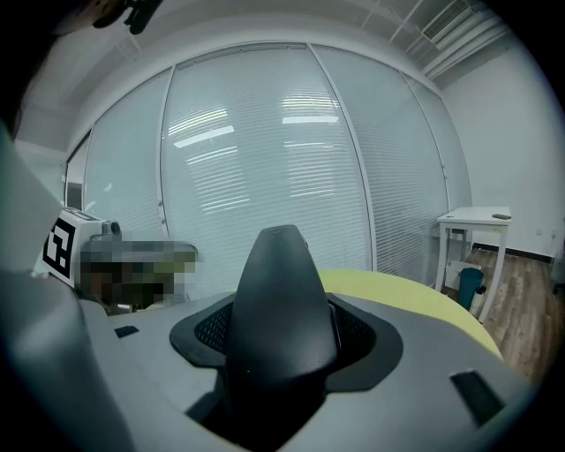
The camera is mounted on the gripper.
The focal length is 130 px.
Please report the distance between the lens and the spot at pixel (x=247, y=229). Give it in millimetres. 602
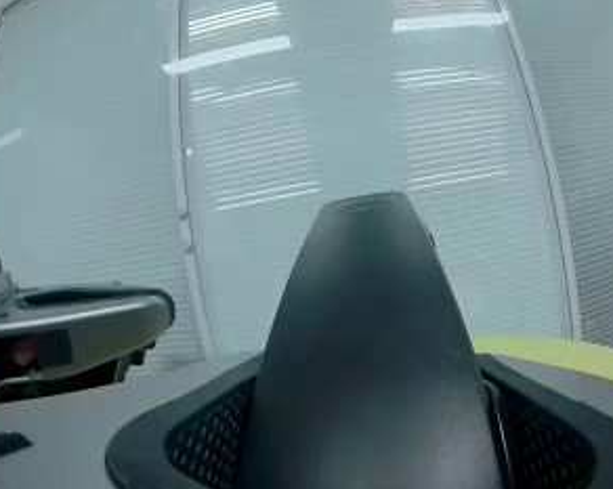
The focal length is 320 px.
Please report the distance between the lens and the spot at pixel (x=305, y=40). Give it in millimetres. 810
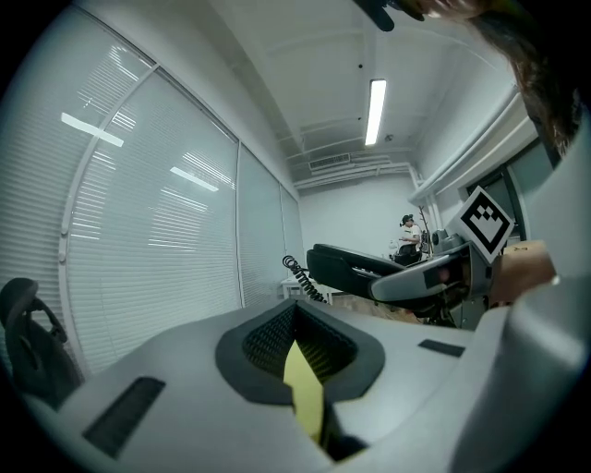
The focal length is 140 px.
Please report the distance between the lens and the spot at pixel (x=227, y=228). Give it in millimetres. 1034
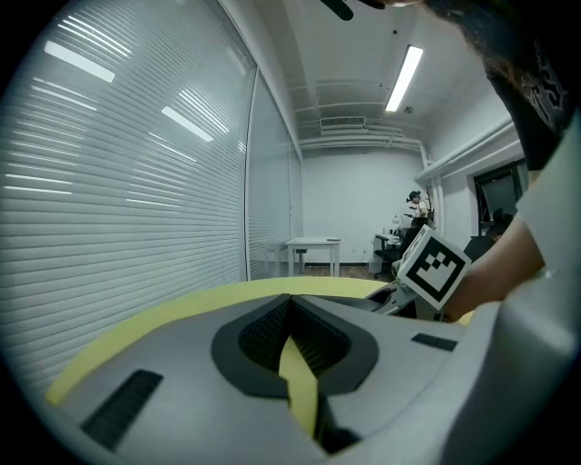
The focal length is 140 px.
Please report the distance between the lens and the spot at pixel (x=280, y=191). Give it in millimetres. 1419
